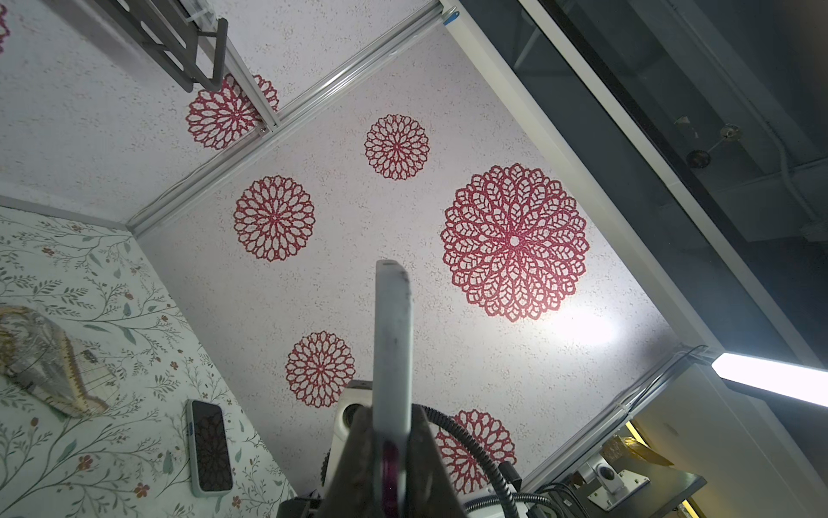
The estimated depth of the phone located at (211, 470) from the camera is 46 cm.
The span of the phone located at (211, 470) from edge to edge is 6 cm.
